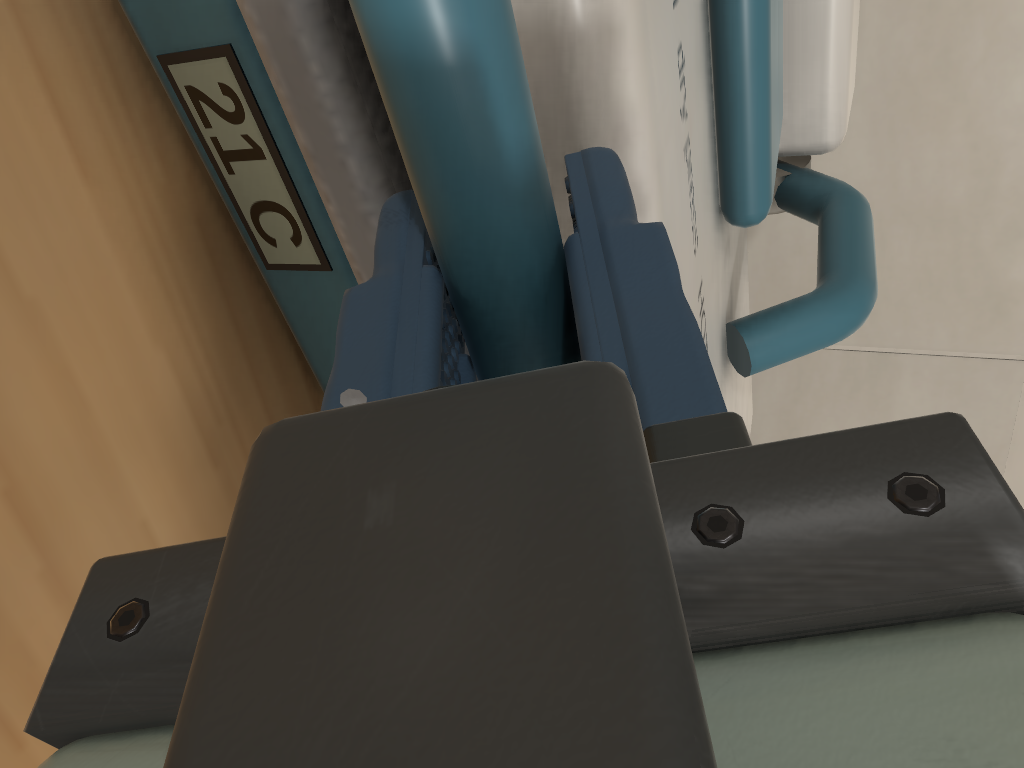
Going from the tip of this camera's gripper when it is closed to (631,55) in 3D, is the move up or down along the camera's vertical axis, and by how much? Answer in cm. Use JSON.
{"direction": "up", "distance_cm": 3.7}

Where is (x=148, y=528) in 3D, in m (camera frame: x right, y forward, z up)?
(-0.121, 0.243, -0.048)

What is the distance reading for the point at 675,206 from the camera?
7.92 inches

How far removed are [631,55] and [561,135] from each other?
0.02 m

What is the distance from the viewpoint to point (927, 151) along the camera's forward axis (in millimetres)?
503

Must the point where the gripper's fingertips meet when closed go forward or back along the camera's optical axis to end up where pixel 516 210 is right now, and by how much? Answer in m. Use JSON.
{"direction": "back", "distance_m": 0.042}

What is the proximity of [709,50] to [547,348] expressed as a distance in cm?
17.5

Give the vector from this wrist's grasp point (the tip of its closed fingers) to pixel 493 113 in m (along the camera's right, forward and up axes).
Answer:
(-0.002, -0.051, 0.005)

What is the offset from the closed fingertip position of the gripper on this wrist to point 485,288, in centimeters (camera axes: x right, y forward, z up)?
(-0.4, -3.4, -1.7)

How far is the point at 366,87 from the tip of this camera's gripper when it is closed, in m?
0.06

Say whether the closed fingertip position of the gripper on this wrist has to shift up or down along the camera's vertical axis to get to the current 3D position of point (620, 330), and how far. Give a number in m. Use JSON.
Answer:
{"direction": "down", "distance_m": 0.026}

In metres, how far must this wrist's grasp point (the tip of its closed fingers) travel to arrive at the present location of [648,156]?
0.04

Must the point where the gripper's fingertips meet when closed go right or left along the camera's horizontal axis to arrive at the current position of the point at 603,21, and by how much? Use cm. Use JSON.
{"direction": "right", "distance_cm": 1.9}

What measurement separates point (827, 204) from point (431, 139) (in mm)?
332

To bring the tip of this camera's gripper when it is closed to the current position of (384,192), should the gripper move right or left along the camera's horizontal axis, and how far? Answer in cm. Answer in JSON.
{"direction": "left", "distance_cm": 3.5}

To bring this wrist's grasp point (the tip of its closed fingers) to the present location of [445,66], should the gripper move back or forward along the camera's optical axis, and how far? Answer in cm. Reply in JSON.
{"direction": "back", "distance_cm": 5.7}

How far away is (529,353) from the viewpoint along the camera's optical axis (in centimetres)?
12.9

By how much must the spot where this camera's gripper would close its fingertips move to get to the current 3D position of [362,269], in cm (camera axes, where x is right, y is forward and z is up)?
(-4.5, 6.5, 0.1)

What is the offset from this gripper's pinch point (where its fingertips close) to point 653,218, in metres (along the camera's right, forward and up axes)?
(0.035, 0.027, 0.008)

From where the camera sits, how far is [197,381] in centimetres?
25.6
